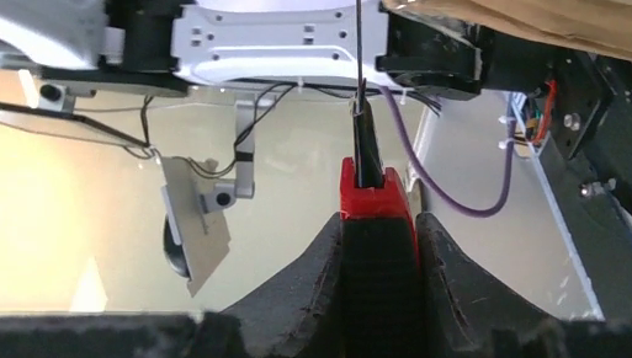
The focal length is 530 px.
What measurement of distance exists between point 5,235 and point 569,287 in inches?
54.60

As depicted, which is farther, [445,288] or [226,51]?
[226,51]

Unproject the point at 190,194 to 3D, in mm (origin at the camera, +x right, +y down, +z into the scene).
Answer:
(-191, 24, 858)

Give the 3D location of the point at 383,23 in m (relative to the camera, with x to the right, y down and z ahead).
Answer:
(0.054, -0.123, 0.411)

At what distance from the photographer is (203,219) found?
0.897 meters

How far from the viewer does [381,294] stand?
0.102 meters

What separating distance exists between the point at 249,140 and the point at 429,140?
0.292 meters

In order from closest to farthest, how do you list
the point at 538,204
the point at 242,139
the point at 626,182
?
the point at 626,182
the point at 538,204
the point at 242,139

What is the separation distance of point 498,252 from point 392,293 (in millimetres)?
487

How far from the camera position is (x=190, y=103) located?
0.892 metres

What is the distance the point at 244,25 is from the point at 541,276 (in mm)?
338

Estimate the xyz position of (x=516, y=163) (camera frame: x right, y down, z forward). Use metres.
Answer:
(0.202, -0.016, 0.512)

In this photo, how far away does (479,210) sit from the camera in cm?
59.1

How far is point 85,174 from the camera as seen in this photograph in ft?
4.146

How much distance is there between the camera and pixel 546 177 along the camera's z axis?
1.449 ft

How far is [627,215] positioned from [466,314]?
31.3 cm

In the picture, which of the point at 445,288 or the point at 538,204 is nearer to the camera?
the point at 445,288

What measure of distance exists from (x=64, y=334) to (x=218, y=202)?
0.912 m

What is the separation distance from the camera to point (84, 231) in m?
1.405

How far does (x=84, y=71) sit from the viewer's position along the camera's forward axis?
49.2cm

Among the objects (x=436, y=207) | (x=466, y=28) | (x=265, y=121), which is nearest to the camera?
(x=466, y=28)

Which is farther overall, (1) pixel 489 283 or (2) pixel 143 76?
(2) pixel 143 76

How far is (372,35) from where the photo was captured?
1.360ft
